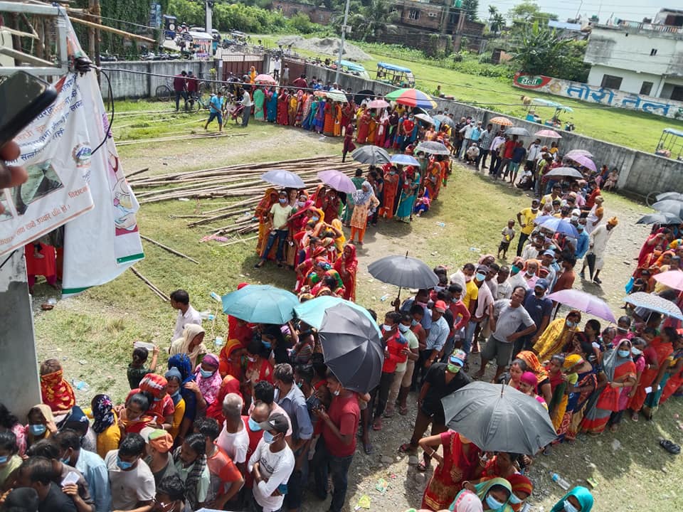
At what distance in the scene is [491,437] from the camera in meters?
4.12

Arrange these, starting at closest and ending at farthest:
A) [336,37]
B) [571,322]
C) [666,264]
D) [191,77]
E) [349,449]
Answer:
1. [349,449]
2. [571,322]
3. [666,264]
4. [191,77]
5. [336,37]

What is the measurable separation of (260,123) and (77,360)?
16.3 m

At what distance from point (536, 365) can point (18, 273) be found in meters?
5.22

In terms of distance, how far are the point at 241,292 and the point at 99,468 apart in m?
2.67

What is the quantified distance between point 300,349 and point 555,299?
12.2 ft

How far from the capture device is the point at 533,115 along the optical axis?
84.8 ft

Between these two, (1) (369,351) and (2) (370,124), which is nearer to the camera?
(1) (369,351)

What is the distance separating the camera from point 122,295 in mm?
8289

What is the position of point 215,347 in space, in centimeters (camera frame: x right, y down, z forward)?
(-183, 133, 736)

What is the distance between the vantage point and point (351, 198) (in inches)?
449

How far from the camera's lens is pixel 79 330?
23.5 ft

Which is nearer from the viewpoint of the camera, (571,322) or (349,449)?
(349,449)

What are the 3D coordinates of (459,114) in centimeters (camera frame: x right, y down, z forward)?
(551, -664, 2373)

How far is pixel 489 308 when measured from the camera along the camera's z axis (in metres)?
7.58

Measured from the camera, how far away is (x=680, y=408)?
7.95m

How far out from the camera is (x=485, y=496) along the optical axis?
3988mm

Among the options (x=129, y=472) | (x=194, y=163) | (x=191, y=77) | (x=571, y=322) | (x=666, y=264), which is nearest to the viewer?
(x=129, y=472)

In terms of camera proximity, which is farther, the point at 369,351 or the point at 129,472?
the point at 369,351

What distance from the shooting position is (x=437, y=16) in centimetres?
6600

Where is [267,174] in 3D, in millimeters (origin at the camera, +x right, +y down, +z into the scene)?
(-1401, -1535, 9562)

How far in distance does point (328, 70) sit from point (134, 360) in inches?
1089

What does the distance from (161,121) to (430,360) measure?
1630 centimetres
